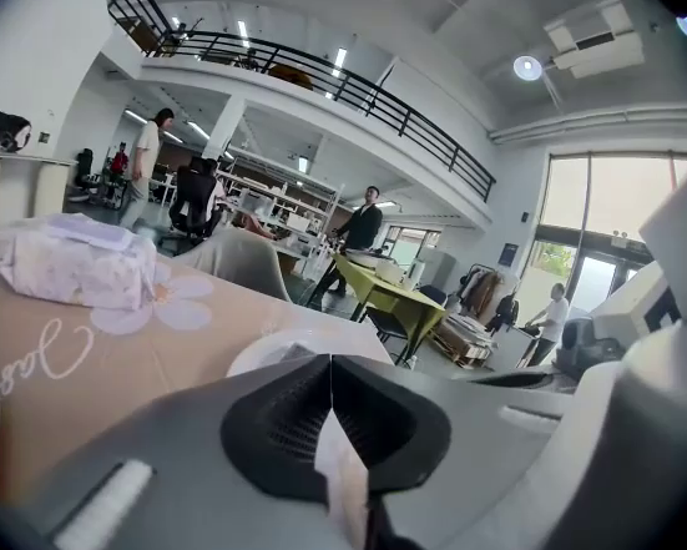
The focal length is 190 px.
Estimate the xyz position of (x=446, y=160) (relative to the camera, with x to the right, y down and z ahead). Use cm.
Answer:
(207.0, -222.4, 310.0)

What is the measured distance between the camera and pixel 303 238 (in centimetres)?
292.9

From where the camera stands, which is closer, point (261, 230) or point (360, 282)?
point (360, 282)

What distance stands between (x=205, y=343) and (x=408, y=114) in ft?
13.375

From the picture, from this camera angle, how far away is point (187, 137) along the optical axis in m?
3.028

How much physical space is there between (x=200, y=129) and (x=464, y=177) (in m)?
5.597

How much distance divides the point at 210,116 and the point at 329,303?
13.881 ft

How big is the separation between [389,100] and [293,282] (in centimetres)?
362.0

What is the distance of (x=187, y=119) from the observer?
232.6cm

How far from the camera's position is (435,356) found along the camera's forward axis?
222.4 centimetres

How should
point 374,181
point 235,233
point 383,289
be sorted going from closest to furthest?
point 235,233, point 383,289, point 374,181

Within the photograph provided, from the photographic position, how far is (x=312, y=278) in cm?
342.8

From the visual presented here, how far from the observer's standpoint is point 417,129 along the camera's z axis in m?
2.807

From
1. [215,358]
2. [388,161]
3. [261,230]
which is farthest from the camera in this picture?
[261,230]

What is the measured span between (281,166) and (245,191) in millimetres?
648

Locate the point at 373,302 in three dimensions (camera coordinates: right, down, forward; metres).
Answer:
(0.339, 0.312, 2.115)

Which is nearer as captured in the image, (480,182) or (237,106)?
(237,106)

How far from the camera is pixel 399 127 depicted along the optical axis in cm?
275.5

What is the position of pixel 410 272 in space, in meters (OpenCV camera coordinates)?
(0.451, -0.014, 1.228)

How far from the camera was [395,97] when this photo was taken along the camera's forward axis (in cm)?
247.2

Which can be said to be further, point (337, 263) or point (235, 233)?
point (337, 263)

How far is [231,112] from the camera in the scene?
1.869 meters

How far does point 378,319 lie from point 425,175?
283.2 cm
